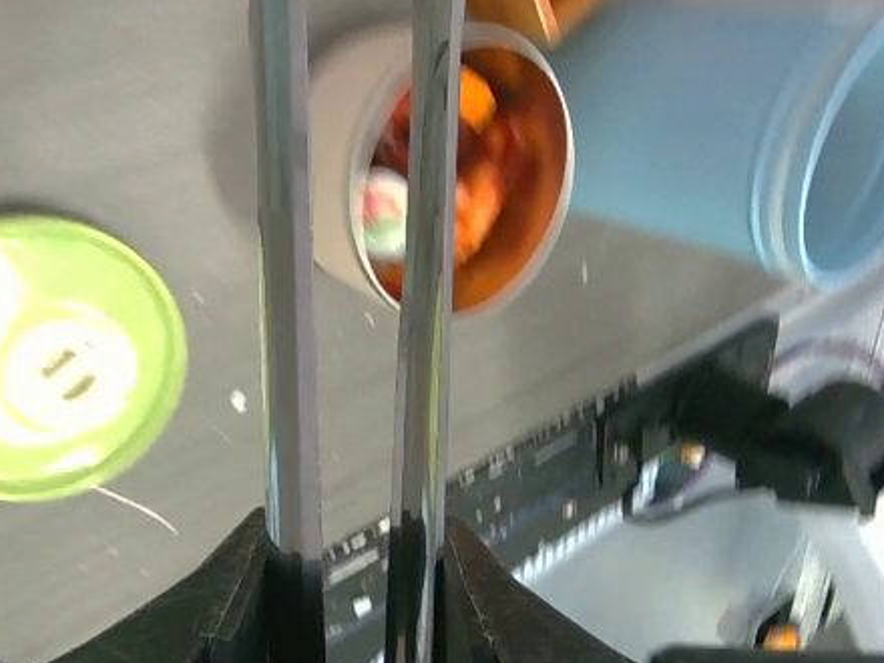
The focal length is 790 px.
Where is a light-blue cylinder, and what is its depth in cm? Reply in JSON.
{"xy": [766, 135], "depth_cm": 29.9}
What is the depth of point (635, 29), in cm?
36.2
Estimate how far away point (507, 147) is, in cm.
35.2
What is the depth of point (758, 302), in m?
0.615
